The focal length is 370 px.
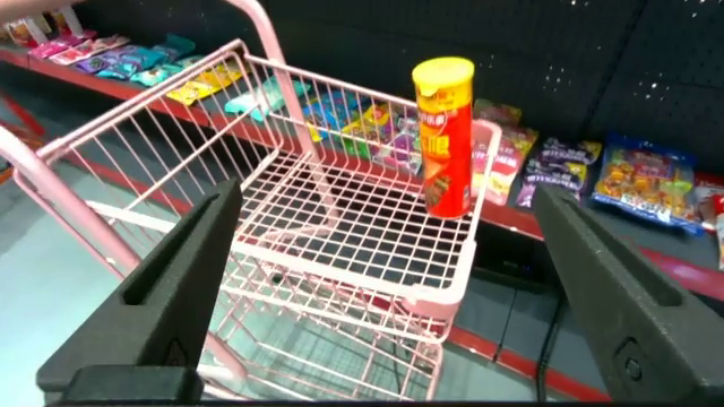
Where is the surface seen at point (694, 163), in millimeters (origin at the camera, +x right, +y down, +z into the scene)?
(666, -99, 729)

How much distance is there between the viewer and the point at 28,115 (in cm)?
195.7

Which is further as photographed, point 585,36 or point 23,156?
point 585,36

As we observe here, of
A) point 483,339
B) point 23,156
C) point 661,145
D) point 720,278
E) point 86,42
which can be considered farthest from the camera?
point 86,42

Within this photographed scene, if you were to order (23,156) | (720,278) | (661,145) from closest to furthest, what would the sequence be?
(23,156) → (720,278) → (661,145)

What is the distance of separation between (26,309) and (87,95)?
1299 millimetres

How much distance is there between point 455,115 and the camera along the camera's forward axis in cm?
43.4

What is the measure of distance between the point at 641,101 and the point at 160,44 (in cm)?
141.6

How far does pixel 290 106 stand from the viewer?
0.69 metres

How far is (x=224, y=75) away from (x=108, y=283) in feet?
2.90

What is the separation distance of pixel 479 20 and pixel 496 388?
2.906 feet

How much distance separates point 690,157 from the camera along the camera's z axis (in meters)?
0.73

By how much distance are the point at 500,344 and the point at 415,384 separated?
0.24 metres

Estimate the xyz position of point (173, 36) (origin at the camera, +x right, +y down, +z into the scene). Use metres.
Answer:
(-0.642, -0.606, 1.262)

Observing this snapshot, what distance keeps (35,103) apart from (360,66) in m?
2.11

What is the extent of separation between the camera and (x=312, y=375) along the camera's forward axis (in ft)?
3.23

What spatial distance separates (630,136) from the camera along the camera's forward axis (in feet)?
2.58

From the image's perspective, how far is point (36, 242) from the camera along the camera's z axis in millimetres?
1484

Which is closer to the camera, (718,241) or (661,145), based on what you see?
(718,241)

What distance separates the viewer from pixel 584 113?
2.632ft

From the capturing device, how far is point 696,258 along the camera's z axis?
597mm

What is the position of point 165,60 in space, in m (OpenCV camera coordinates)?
(-0.634, -0.497, 1.197)

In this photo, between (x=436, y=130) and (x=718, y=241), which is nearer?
(x=436, y=130)
